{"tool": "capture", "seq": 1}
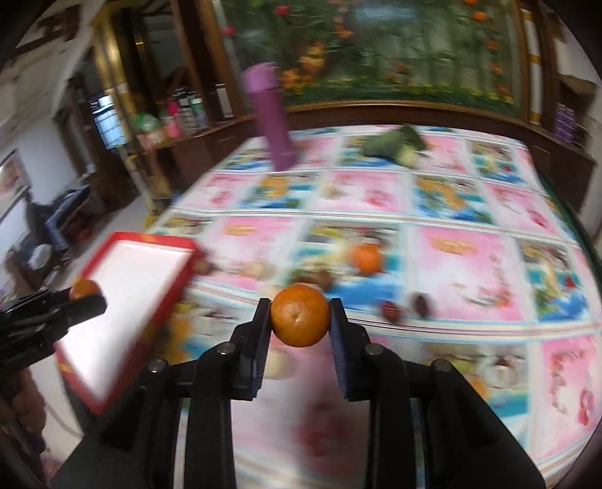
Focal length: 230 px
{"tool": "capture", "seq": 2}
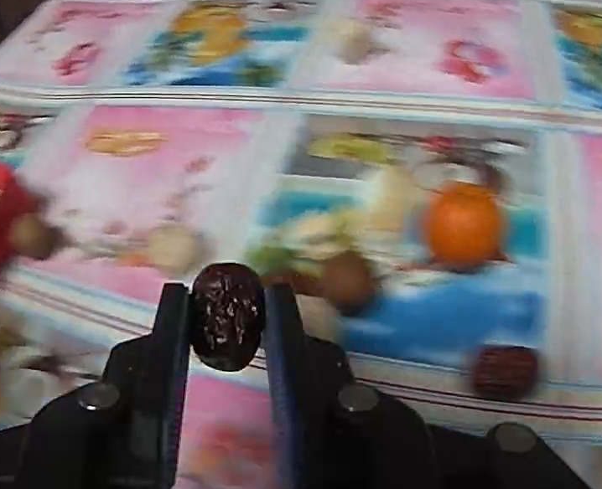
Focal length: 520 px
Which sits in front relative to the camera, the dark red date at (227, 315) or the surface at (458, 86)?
the dark red date at (227, 315)
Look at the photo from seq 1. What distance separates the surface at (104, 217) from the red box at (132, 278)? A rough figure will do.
390 cm
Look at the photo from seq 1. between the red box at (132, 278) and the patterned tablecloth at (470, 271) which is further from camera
the red box
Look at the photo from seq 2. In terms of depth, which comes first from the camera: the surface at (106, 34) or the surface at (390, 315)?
the surface at (390, 315)
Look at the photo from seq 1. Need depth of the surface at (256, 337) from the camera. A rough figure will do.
9 cm
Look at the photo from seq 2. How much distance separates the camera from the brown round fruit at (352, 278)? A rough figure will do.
18 cm
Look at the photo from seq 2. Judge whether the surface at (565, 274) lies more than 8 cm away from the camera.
yes
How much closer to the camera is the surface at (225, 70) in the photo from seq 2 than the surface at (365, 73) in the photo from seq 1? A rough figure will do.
64 cm
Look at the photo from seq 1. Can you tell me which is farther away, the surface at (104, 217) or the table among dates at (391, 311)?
the surface at (104, 217)
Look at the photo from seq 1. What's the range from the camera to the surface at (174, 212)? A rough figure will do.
42 cm
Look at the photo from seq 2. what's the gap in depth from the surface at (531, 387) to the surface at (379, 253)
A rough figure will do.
5 cm
